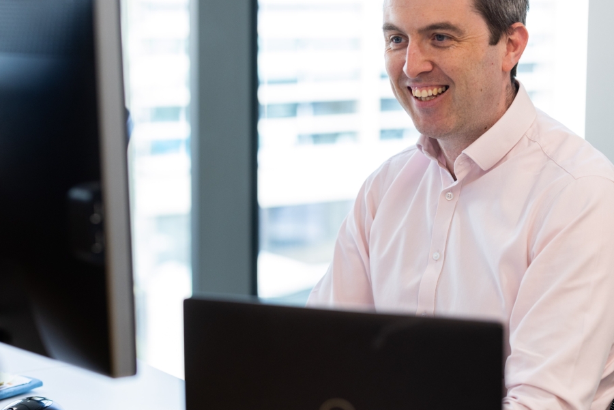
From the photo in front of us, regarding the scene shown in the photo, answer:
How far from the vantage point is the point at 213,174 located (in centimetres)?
272

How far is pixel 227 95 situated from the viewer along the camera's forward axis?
2.69 meters

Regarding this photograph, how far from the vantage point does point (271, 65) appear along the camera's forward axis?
10.4ft

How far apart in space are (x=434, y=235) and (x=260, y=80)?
1.23 metres

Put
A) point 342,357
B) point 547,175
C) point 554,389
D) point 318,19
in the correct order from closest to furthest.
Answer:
point 342,357, point 554,389, point 547,175, point 318,19

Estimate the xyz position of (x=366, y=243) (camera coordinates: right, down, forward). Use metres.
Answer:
(0.12, 0.07, 1.85)

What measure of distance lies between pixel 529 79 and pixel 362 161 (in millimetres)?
666

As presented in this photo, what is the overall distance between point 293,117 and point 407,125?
17.6 inches

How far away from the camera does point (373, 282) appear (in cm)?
180

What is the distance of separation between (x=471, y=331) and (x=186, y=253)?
2781mm

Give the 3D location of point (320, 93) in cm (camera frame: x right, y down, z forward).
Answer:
(5, -38, 330)

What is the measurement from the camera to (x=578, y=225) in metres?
1.42

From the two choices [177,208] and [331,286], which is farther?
[177,208]

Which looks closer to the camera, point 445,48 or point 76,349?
point 76,349

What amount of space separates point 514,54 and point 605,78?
0.41 meters

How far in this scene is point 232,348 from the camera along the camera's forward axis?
2.85 ft

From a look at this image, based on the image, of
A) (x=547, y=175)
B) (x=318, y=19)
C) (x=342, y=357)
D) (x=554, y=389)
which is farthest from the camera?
(x=318, y=19)

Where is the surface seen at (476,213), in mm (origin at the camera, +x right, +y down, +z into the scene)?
(291, 14, 1633)

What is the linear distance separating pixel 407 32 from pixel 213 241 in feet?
3.95

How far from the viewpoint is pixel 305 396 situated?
0.84 meters

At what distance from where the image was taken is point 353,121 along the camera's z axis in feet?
11.1

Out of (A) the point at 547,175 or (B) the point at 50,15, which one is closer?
(B) the point at 50,15

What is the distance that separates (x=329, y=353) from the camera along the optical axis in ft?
2.71
